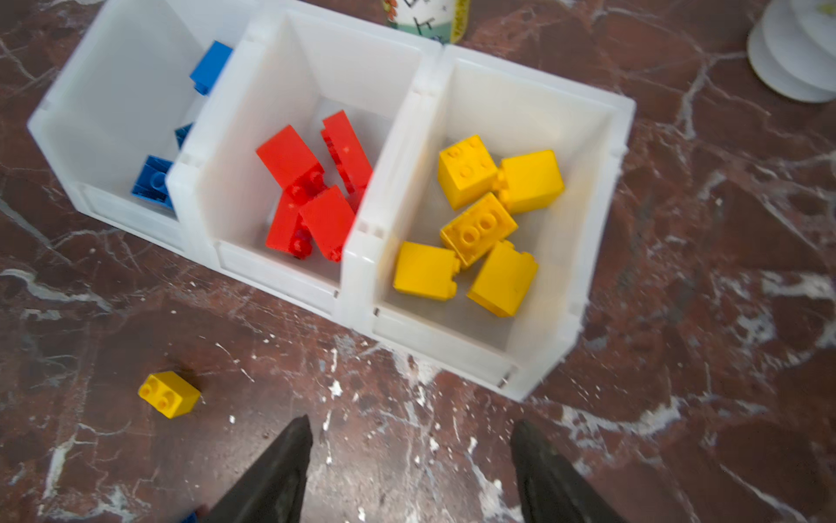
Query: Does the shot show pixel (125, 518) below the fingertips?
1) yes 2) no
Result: 1) yes
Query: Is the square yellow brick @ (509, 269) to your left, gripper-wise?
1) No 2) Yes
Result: 1) No
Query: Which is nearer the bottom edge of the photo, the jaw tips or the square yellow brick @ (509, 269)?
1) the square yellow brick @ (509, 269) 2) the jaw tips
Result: 2) the jaw tips
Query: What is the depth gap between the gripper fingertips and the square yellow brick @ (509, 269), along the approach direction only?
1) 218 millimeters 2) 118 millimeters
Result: 2) 118 millimeters
